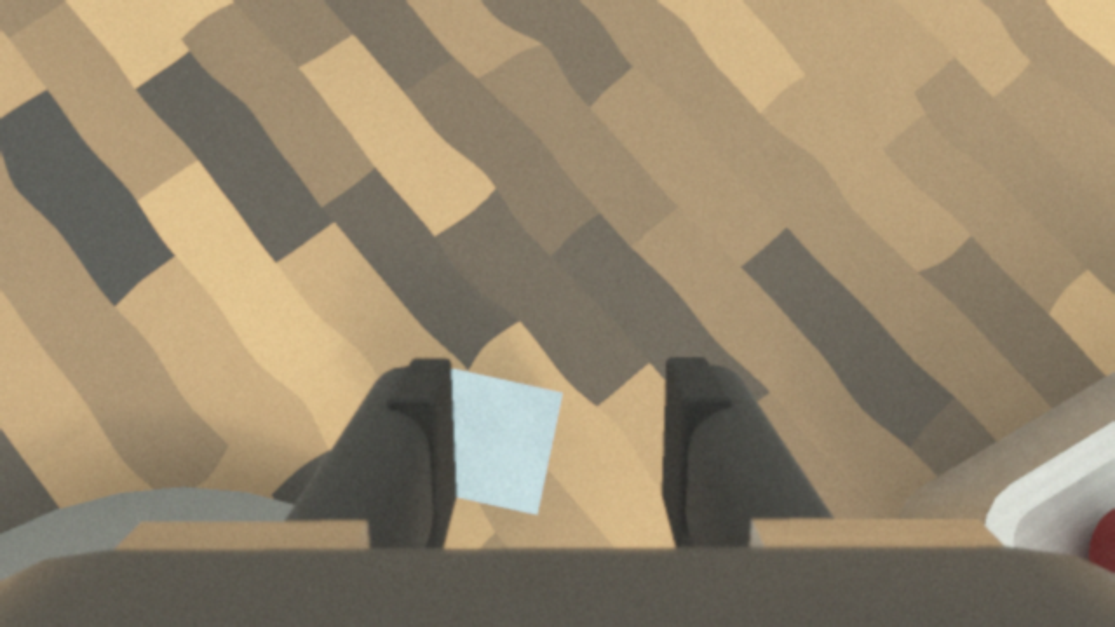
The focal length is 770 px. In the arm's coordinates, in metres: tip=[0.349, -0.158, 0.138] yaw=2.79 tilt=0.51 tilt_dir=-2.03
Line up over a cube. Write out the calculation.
Cube: pixel (502, 439)
Spot straight below the gripper: (545, 449)
Gap right in the picture: about -0.010 m
Gap up in the picture: about 0.002 m
Picture right, in the arm's axes = (cos(yaw), sin(yaw)) = (cos(2.79), sin(2.79)) = (-0.939, 0.344)
Picture up, in the arm's axes = (-sin(yaw), cos(yaw)) = (-0.344, -0.939)
Move = gap right * picture right + gap up * picture up = -0.010 * (-0.939, 0.344) + 0.002 * (-0.344, -0.939) = (0.009, -0.005) m
Goal = tip + move = (0.349, -0.158) + (0.009, -0.005) = (0.358, -0.163) m
Length of the move = sqrt(0.009^2 + (-0.005)^2) = 0.010 m
Lined up to begin with (within 0.02 m)? 0.010 < 0.02, so yes
